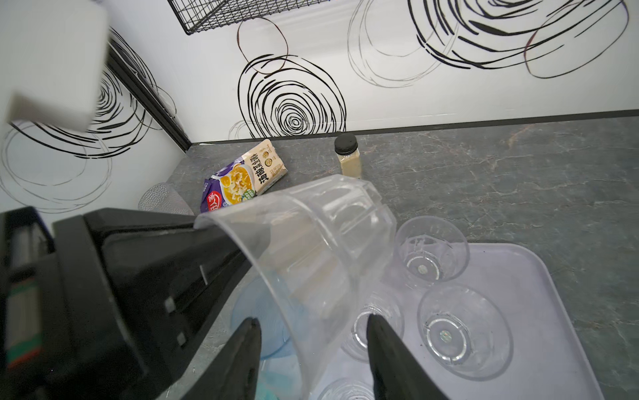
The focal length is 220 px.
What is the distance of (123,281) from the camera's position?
0.071m

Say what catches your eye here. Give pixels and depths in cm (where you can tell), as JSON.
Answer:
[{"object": "clear tumbler", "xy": [311, 249]}, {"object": "tray", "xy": [539, 277], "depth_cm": 30.5}]

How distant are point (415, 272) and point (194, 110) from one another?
0.749 m

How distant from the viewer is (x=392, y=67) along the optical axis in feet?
1.573

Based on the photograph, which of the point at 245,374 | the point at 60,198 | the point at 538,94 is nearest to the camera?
the point at 245,374

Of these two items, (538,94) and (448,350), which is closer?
(448,350)

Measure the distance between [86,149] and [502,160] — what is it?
3.087ft

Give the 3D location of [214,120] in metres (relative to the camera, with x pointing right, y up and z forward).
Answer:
(-0.313, 0.233, 0.720)

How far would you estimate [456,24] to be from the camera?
0.400 meters

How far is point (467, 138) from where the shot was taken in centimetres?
47.1

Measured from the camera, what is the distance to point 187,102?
2.288ft

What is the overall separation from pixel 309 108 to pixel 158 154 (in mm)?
516

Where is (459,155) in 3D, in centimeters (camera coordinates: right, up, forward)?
(29.9, 8.0, 45.4)

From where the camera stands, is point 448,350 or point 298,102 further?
point 298,102

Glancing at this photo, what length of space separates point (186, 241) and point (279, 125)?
0.616 metres

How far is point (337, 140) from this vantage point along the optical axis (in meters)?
0.416

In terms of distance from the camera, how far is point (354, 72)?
1.671 feet

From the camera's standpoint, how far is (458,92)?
0.480 metres
